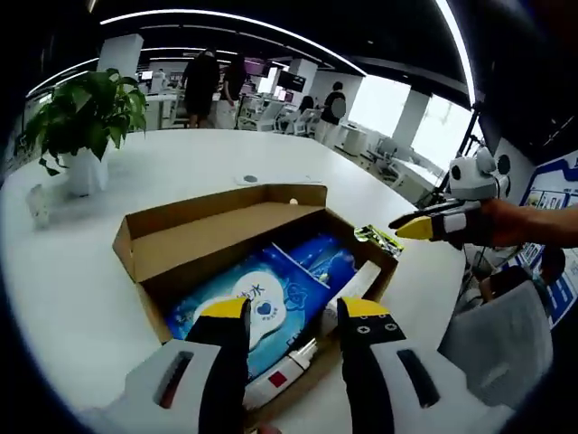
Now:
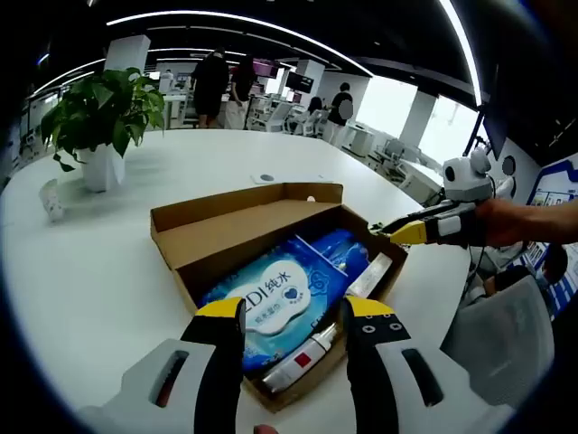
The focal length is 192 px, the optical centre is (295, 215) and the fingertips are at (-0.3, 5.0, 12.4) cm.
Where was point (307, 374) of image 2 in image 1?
[282, 394]
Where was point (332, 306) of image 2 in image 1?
[312, 321]
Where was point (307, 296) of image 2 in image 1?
[282, 311]
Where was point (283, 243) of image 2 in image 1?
[257, 252]
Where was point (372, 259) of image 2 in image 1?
[359, 267]
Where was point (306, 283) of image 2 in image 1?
[282, 296]
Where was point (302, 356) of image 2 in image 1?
[277, 375]
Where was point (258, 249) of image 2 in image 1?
[231, 258]
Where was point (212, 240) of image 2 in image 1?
[185, 248]
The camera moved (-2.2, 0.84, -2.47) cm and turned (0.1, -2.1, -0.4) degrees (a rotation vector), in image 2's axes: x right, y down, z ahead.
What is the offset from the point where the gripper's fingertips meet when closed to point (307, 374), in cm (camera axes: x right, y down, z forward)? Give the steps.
Match in image 1: (282, 394)
Lens distortion: too large to triangulate
Estimated depth ~ 15.3 cm
Right of the camera ~ 1.3 cm
Down from the camera ~ 17.1 cm
From the fingertips = (right, down, depth) - fingertips = (1.3, 17.1, 15.3) - (-0.3, 5.0, 12.4) = (1.6, 12.1, 2.9) cm
Would the fingertips close on that exact spot? no
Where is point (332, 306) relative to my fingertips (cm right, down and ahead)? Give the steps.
Match in image 1: (312, 321)
Lens distortion: too large to triangulate
Estimated depth ~ 21.9 cm
Right of the camera ~ 4.7 cm
Down from the camera ~ 11.5 cm
From the fingertips = (right, down, depth) - fingertips = (4.7, 11.5, 21.9) - (-0.3, 5.0, 12.4) = (5.0, 6.5, 9.5) cm
Would the fingertips close on that exact spot? no
